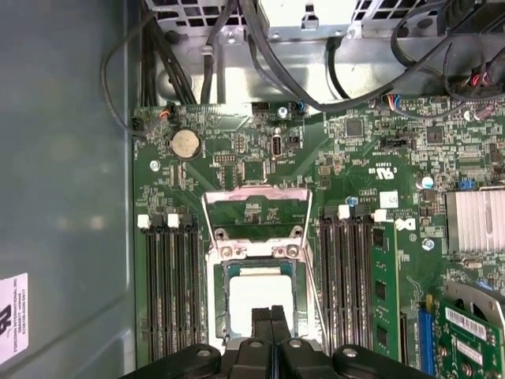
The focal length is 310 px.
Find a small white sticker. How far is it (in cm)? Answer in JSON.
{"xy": [13, 287], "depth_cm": 11.8}
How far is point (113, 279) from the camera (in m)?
0.198
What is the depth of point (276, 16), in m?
0.149
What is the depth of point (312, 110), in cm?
22.9
